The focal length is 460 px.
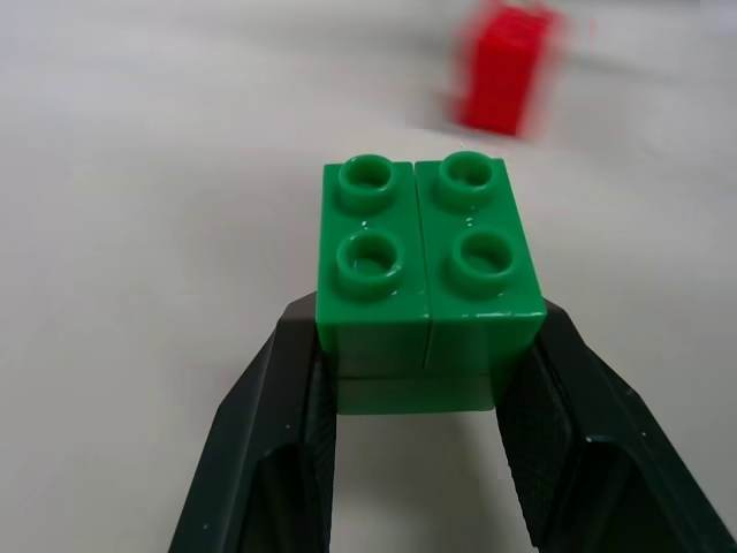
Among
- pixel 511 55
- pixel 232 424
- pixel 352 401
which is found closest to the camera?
pixel 232 424

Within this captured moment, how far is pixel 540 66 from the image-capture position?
0.165 m

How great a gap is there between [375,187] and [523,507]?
60 millimetres

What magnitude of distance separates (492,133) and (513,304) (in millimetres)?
141

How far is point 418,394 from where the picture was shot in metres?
0.083

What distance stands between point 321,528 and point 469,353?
35 mm

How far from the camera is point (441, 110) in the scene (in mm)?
202

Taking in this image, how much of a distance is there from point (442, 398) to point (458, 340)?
0.017 metres

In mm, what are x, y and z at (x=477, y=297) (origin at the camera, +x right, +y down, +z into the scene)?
(16, 3, 68)

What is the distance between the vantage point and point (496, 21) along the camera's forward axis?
0.171m

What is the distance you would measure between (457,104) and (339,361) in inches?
6.45

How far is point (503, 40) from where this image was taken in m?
0.165

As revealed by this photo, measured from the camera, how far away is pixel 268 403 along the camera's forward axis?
2.46 inches

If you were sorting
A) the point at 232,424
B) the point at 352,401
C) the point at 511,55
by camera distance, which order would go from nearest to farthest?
the point at 232,424 → the point at 352,401 → the point at 511,55

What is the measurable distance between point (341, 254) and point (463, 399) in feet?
0.119

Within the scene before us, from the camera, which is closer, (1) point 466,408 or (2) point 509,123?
(1) point 466,408

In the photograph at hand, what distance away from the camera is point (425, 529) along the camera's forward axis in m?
0.079

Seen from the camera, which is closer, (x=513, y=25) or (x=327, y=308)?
(x=327, y=308)

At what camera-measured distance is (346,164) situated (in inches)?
3.17

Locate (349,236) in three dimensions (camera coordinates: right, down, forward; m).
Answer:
(-0.003, -0.006, 0.071)

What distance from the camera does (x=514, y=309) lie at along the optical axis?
0.221 feet

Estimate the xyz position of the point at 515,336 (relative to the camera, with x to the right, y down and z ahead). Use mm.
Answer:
(23, 9, 70)
